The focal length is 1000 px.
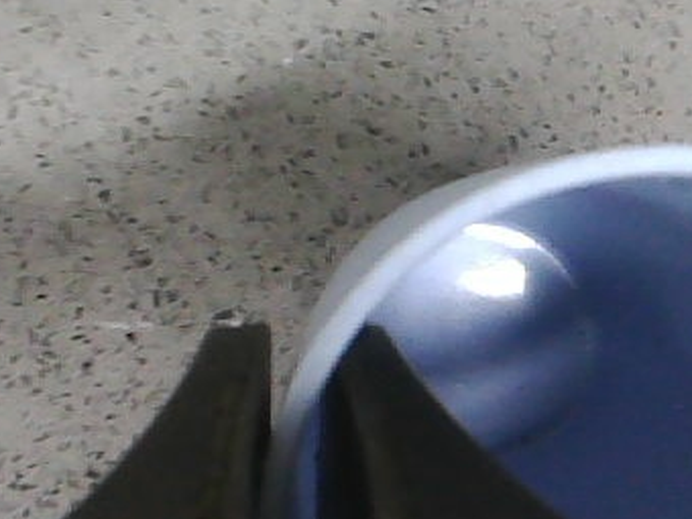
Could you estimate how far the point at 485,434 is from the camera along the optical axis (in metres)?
0.19

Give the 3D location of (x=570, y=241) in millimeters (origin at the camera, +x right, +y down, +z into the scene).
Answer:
(39, -3, 179)

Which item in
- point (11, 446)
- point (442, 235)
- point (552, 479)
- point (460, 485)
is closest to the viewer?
point (460, 485)

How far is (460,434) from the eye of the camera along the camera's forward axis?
0.309ft

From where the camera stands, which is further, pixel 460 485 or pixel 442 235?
pixel 442 235

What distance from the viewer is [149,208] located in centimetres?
21.1

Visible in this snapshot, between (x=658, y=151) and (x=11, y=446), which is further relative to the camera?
(x=11, y=446)

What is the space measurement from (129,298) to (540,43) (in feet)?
0.35

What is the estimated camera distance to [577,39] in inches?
8.88

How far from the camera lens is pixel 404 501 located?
8.2 centimetres

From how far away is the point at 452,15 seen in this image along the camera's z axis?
22.2 centimetres

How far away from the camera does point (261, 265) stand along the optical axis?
0.21m

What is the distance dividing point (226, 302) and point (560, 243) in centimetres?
7.2

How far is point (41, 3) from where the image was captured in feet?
0.69

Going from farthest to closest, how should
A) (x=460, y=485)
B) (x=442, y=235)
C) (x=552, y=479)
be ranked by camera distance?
1. (x=552, y=479)
2. (x=442, y=235)
3. (x=460, y=485)

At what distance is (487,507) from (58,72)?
0.520ft

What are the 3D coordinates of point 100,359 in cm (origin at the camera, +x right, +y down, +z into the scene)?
(-5.1, 2.1, 20.8)

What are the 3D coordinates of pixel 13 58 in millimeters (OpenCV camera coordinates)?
(-71, -43, 208)

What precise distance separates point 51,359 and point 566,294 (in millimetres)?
104

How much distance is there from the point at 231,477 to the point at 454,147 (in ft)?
0.47

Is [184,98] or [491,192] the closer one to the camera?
[491,192]

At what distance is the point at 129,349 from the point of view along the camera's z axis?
0.21 metres

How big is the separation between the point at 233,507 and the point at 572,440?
11.3cm
